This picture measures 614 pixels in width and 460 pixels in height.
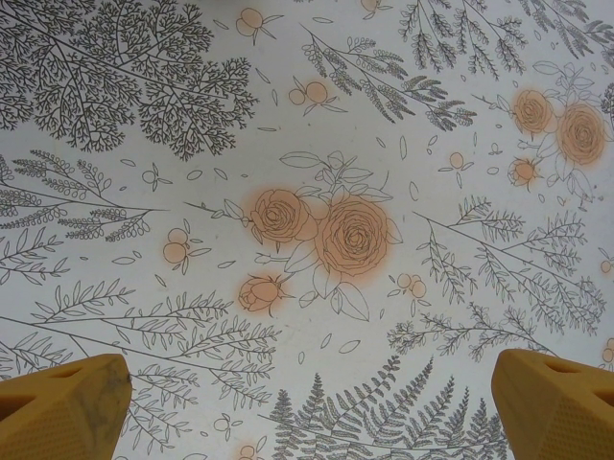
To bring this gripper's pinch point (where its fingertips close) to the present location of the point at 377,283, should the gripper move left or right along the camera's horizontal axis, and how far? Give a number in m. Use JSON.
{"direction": "right", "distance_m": 0.038}

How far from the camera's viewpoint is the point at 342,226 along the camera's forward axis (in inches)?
7.82

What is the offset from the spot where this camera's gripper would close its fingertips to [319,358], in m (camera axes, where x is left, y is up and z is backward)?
(-0.007, -0.032, -0.101)

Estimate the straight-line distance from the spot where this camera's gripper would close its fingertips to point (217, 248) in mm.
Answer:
101

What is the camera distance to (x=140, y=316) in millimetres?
172

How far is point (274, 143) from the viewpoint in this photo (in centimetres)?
19.0

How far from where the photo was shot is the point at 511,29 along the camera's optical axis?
0.230 meters

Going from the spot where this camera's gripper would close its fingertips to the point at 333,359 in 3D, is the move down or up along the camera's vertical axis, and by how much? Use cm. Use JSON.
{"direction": "down", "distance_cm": 3.3}

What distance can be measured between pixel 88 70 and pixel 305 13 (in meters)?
0.109

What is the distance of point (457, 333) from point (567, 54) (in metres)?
0.193

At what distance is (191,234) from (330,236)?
70mm

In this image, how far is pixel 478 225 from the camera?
22.2 centimetres

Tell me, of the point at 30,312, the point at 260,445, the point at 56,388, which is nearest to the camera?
the point at 56,388

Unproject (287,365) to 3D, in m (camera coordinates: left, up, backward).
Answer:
(0.008, -0.068, -0.190)

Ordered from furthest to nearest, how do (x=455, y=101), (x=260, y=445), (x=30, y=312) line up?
(x=455, y=101) > (x=260, y=445) > (x=30, y=312)

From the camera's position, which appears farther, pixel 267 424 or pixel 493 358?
pixel 493 358

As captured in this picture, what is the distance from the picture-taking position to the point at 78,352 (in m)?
0.165

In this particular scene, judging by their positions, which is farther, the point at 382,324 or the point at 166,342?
the point at 382,324

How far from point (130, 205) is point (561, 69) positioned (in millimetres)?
270

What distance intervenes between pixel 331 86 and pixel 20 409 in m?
0.182

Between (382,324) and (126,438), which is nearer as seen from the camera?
(126,438)

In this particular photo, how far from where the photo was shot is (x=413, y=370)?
20.9 centimetres

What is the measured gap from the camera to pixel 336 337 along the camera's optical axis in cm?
19.7

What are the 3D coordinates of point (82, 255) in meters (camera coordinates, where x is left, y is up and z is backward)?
(0.097, -0.011, -0.166)

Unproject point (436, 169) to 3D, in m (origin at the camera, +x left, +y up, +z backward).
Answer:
(-0.076, 0.035, -0.214)

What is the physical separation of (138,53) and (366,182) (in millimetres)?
127

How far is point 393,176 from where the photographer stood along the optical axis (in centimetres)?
20.7
